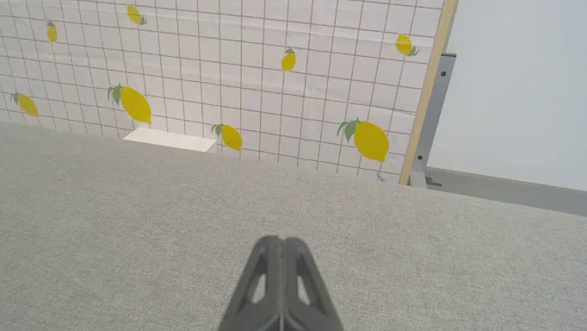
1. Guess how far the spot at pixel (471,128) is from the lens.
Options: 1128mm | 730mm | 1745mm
1128mm
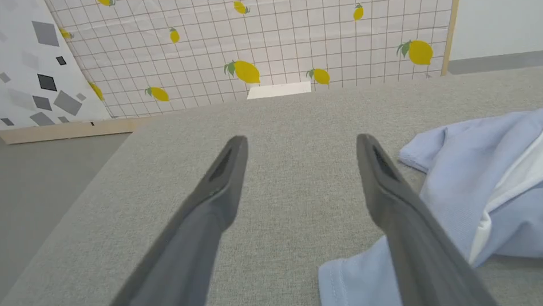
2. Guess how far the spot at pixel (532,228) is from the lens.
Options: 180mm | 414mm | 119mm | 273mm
180mm
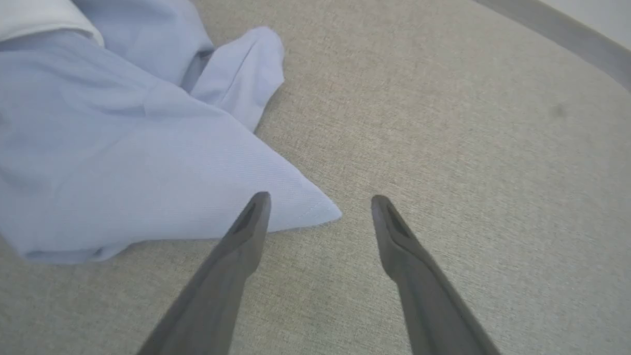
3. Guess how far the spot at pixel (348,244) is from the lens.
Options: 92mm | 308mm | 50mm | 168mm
168mm
